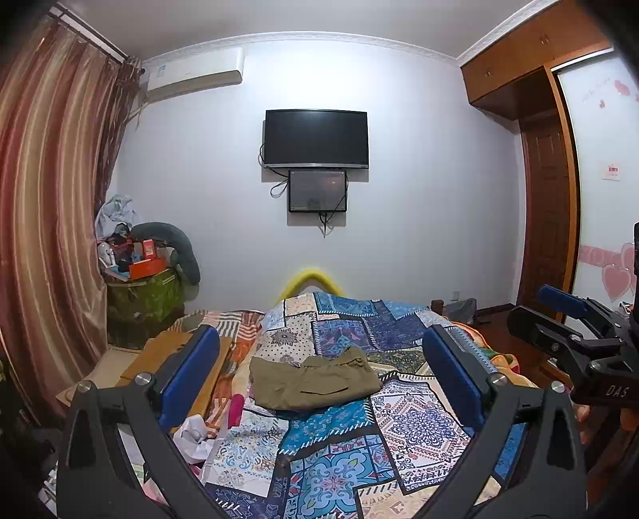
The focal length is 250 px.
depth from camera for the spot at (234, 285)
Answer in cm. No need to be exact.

170 cm.

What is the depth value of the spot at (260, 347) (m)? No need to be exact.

Depth: 0.79 m.

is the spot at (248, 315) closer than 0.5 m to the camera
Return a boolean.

false

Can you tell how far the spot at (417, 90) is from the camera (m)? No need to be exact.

Maybe 1.57 m.

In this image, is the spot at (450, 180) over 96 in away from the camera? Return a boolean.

false

